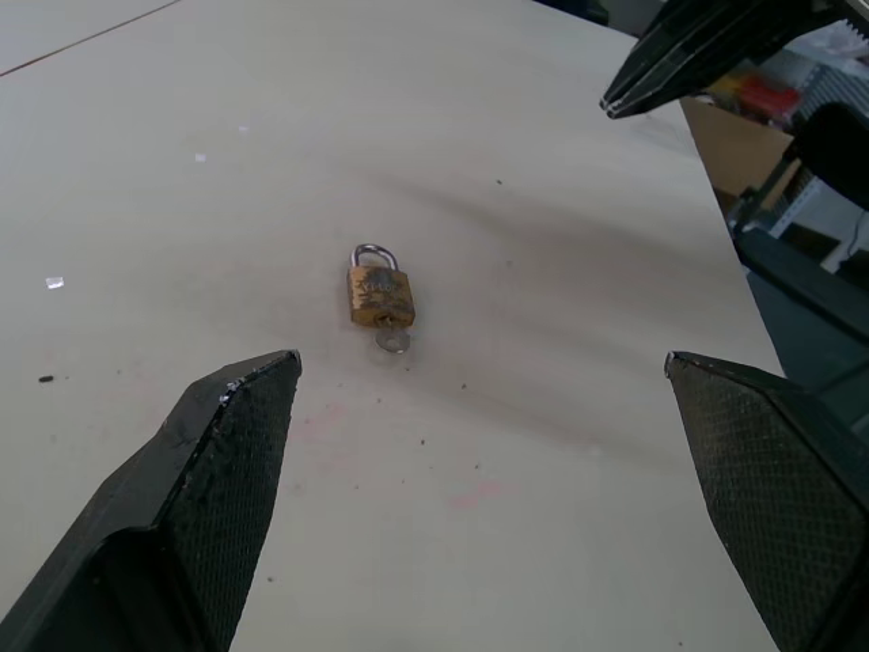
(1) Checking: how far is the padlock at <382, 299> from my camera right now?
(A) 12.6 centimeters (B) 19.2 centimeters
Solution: B
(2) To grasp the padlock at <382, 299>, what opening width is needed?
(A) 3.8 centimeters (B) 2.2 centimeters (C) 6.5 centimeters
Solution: B
